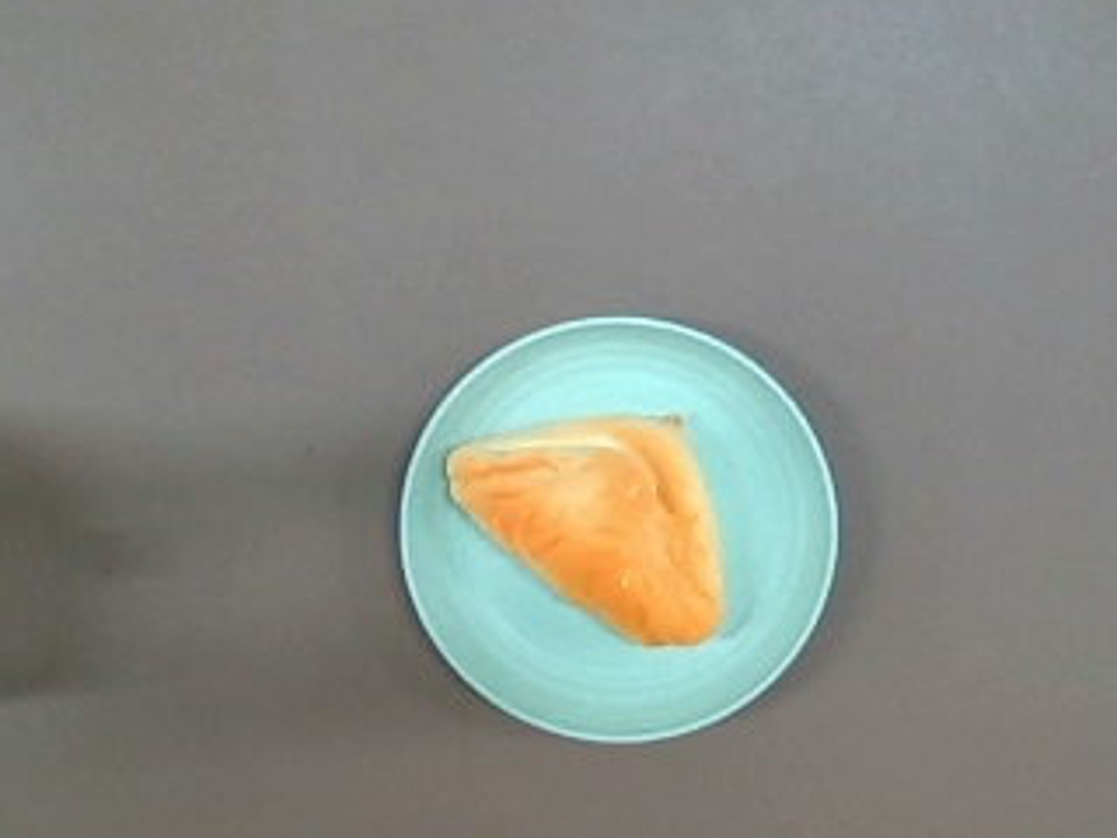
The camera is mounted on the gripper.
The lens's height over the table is 62 cm.
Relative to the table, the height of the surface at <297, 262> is 0 cm.
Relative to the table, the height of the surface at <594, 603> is 3 cm.
